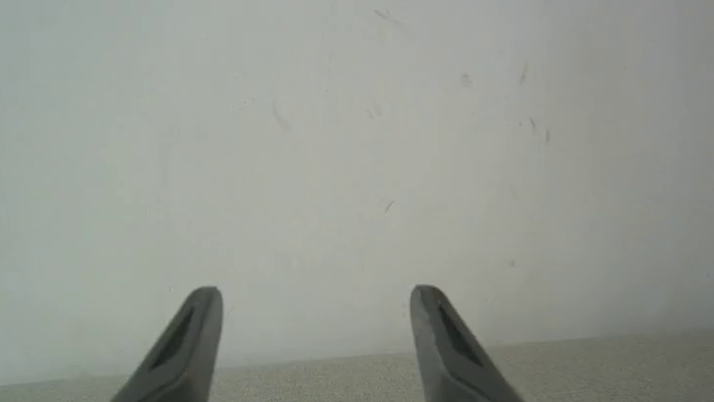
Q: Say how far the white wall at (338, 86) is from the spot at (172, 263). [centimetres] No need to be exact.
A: 27 centimetres
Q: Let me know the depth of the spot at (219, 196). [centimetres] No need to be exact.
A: The depth is 53 centimetres.
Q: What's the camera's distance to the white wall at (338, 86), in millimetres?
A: Looks like 519 millimetres.
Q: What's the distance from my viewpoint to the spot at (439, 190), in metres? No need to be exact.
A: About 0.56 metres from the camera.
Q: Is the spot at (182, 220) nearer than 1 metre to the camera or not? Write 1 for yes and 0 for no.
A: 1
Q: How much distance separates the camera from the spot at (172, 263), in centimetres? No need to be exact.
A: 55 centimetres from the camera.
